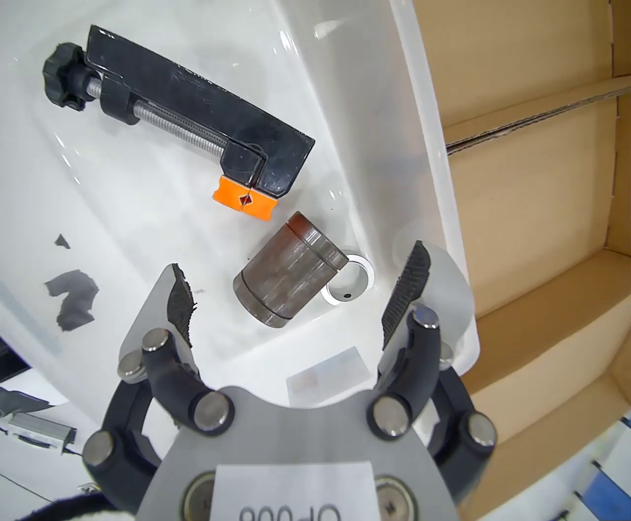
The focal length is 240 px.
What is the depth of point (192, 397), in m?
0.062
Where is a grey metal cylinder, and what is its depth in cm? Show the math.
Position in the image: (288, 276)
Edge pixels: (249, 312), (324, 234)
Size in the image = √((324 − 249)² + (312 − 234)²) = 108 px
Real size ≈ 7.0 cm
Distance from the camera = focal length × real size ÷ size in the image = 240 × 7.0 ÷ 108 = 15.6 cm
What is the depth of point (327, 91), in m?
0.161
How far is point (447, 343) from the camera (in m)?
0.080
